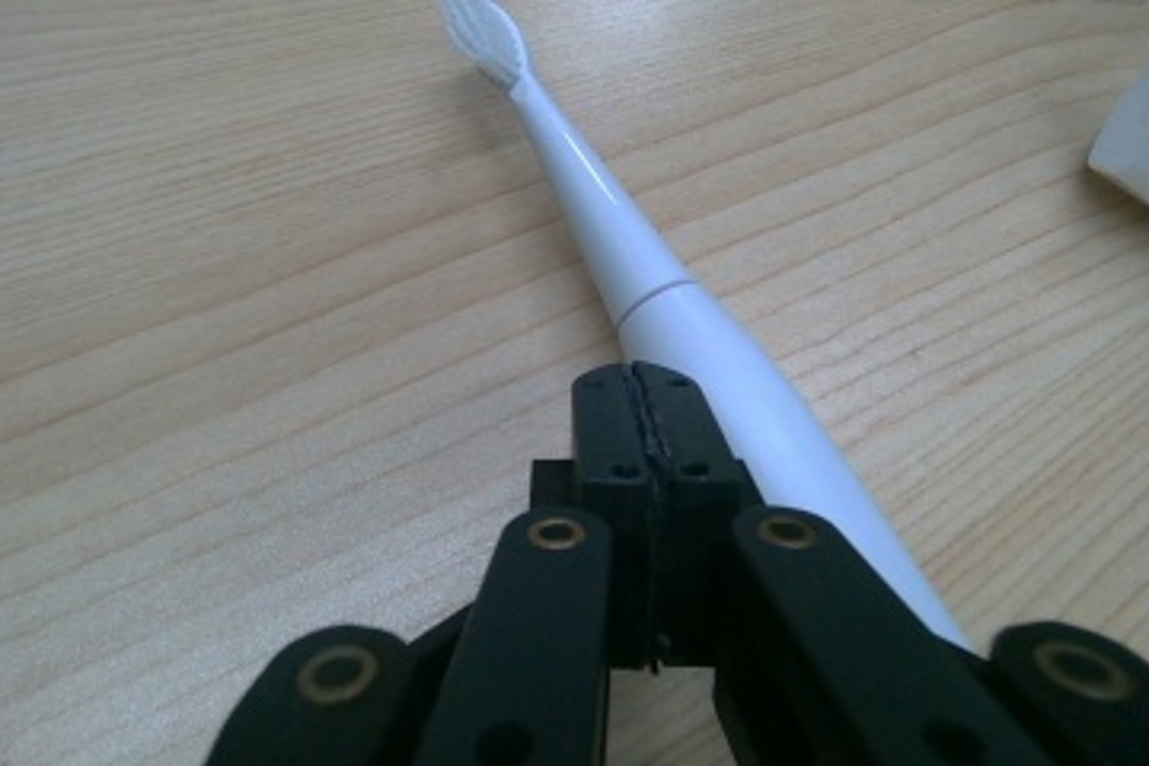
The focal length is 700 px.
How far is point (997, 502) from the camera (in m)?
0.121
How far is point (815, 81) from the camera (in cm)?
16.3
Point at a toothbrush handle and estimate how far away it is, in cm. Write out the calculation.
Location: (684, 336)
Endpoints: (646, 302), (950, 613)
Size in pixels = sqrt((950 - 646)^2 + (613 - 302)^2) = 435 px
Real size ≈ 5.5 cm
Distance from the camera = focal length * real size / size in pixels = 700 * 5.5 / 435 = 8.9 cm
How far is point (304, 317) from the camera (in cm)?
12.8
